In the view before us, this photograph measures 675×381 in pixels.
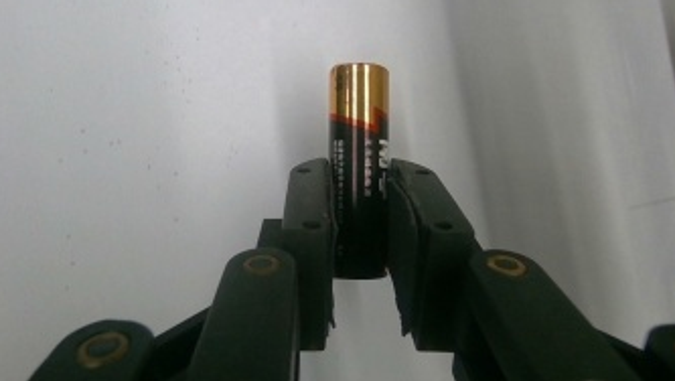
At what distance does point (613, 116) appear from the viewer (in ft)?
0.458

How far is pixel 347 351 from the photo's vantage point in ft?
0.441

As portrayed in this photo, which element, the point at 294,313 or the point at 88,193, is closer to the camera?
the point at 294,313

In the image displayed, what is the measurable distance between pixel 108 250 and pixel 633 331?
0.536 feet

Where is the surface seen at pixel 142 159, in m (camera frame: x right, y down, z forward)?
(-0.058, -0.009, 0.130)

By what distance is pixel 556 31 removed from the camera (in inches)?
5.46

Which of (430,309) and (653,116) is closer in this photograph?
(430,309)

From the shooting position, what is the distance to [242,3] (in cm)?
13.2

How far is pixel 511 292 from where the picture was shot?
0.065m

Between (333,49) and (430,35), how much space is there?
0.030 m

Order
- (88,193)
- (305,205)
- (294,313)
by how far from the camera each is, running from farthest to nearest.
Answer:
(88,193), (305,205), (294,313)

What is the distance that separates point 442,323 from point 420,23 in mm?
95

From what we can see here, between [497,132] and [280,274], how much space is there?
0.096 metres

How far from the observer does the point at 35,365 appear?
128mm

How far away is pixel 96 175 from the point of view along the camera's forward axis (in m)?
0.129

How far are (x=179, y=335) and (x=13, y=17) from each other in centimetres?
12.1

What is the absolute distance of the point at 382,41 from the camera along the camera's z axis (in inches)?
5.32

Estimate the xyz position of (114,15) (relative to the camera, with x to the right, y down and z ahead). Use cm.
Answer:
(-6.7, -5.3, 13.0)

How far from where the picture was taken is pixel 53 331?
12.8 cm

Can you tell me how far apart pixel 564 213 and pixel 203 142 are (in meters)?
0.113

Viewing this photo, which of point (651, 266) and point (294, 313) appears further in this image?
point (651, 266)

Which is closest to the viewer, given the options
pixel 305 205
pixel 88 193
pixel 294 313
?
pixel 294 313

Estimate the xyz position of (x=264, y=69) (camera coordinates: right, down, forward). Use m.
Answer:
(-0.022, -0.037, 0.132)
